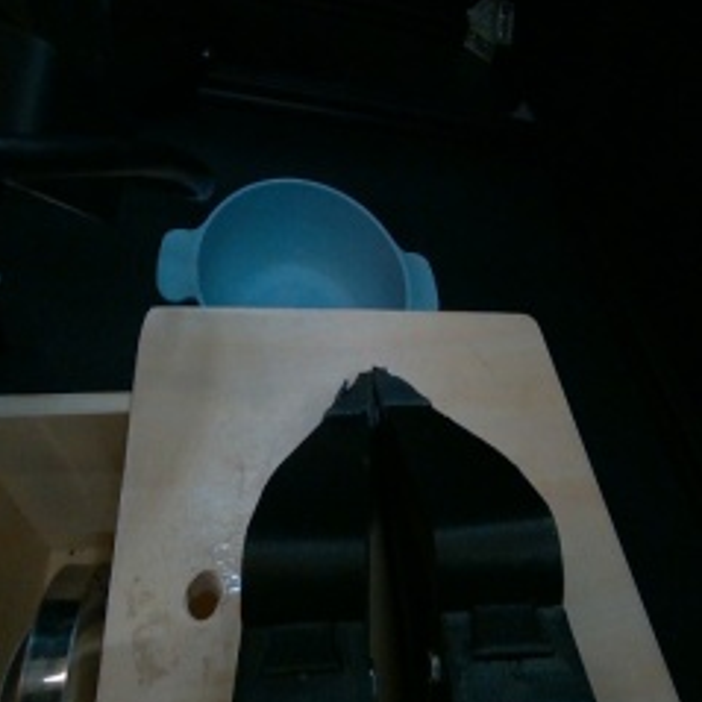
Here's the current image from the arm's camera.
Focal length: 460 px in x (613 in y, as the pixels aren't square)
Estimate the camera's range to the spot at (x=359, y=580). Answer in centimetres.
7.1 centimetres.

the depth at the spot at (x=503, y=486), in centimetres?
The spot at (x=503, y=486) sits about 8.1 centimetres away.

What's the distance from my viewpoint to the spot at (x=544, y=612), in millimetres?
It's roughly 71 millimetres from the lens.

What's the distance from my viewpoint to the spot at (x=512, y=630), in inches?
It's about 2.8 inches away.

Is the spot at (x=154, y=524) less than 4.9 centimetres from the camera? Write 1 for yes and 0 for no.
0

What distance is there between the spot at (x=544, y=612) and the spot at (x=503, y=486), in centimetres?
1.6 centimetres

